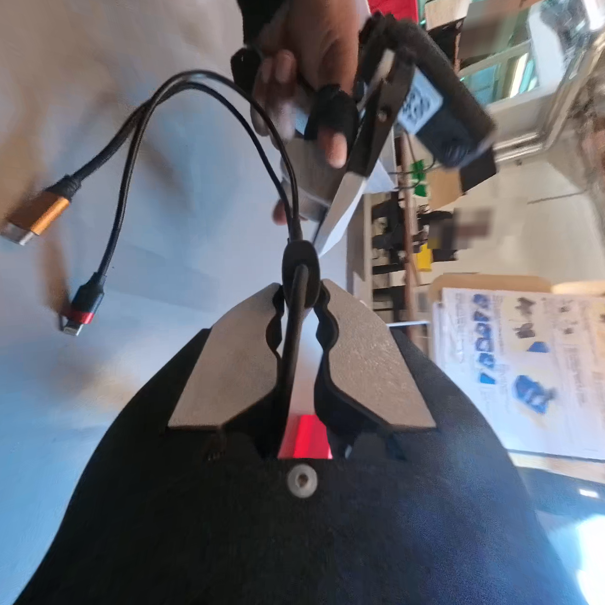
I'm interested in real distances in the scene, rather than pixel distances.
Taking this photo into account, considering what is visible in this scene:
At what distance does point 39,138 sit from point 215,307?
0.134 metres

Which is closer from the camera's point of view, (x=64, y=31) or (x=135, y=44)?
(x=64, y=31)

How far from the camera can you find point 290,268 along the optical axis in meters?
0.108

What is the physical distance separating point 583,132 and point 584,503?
5.455 m

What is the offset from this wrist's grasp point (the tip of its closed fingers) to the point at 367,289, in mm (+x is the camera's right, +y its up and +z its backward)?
(169, 24, -508)

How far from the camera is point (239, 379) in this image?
0.075 meters

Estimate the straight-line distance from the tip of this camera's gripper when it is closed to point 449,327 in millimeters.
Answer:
448

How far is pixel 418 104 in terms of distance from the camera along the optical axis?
0.645ft

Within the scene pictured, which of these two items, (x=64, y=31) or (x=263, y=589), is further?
(x=64, y=31)

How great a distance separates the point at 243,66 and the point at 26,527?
276 mm

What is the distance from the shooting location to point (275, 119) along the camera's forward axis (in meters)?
0.172

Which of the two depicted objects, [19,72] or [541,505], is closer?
[19,72]

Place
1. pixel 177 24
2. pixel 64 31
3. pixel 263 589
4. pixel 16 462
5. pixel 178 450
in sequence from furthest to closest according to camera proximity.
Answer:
pixel 177 24
pixel 64 31
pixel 16 462
pixel 178 450
pixel 263 589

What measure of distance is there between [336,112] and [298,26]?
5.8 cm

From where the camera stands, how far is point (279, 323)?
0.102m

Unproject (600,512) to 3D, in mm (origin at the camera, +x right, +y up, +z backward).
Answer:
(456, -321, -388)

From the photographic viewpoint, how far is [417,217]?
7.774 ft

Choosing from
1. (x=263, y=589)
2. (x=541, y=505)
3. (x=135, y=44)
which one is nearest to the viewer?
(x=263, y=589)

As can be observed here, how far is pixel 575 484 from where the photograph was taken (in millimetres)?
416

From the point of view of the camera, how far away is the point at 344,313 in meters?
0.103

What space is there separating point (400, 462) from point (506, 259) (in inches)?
201.20

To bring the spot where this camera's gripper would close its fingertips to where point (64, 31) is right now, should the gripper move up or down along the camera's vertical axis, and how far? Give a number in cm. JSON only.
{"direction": "up", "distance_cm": 13.4}

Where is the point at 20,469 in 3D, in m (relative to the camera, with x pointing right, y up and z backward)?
(-0.124, -0.073, -0.111)

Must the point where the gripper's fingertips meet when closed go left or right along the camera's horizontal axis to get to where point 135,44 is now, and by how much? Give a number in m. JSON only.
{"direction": "left", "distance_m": 0.109}

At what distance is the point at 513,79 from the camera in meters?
4.194

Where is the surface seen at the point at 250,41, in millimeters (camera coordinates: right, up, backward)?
(-34, 173, -168)

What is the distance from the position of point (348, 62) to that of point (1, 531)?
285mm
